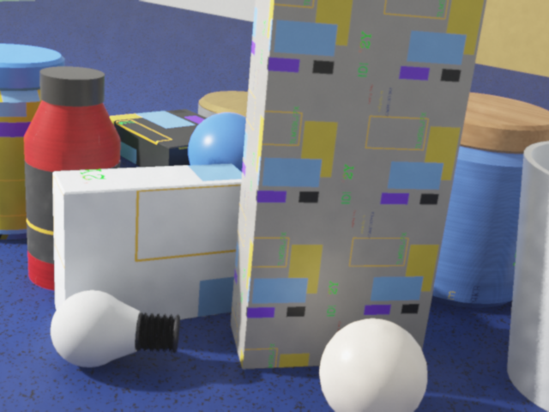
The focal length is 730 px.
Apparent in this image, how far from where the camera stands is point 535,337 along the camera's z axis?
308mm

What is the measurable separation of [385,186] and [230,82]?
617 millimetres

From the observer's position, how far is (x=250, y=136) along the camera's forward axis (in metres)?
0.310

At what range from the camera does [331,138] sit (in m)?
0.291

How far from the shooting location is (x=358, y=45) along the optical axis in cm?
27.9

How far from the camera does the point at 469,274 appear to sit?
1.258ft

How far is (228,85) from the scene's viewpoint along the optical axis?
881mm

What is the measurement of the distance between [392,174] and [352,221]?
26mm

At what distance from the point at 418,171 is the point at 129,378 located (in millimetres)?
150

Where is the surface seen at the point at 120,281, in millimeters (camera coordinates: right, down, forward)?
(-70, 35, 338)

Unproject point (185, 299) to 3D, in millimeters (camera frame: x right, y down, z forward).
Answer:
(-43, 45, 356)

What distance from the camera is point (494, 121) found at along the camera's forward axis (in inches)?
14.31

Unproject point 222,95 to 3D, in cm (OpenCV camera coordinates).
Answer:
(-4.7, -10.1, 66.9)

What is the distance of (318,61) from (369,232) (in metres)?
0.077

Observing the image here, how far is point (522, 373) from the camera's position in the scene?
32.0 centimetres

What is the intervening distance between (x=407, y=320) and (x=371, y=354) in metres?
0.063

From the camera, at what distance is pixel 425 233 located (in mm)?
316

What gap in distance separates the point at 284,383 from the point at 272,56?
140mm
